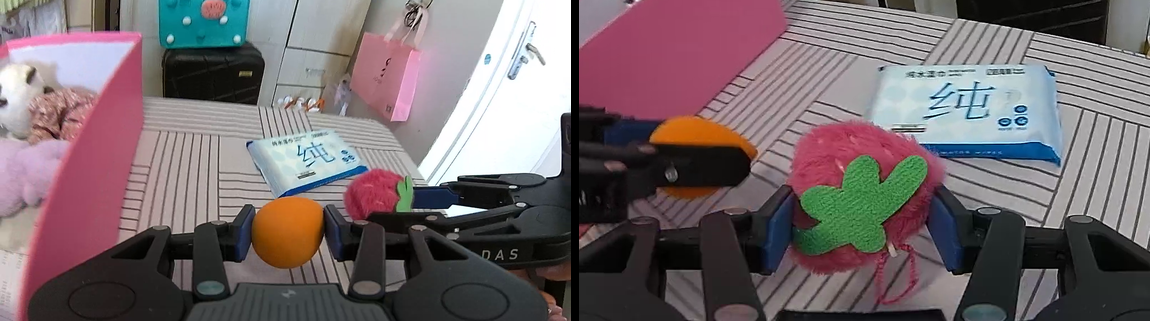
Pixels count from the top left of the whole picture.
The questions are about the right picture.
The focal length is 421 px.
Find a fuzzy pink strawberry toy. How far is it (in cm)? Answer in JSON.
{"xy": [860, 194], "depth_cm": 13.3}
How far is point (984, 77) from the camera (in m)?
0.271
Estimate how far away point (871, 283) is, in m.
0.192
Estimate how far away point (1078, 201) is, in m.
0.199
